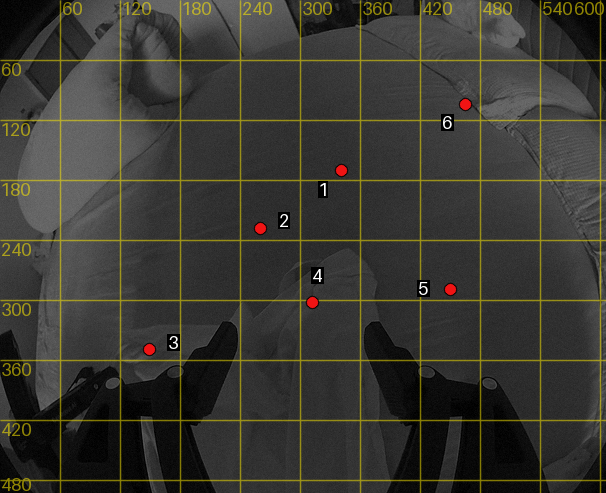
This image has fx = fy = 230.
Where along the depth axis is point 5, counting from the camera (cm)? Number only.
17.1
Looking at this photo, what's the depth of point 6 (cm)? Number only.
24.0
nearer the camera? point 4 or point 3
point 4
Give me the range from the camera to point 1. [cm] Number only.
24.8
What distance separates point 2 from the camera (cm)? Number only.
24.8
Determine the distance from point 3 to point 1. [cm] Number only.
31.0
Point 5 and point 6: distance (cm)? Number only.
31.7
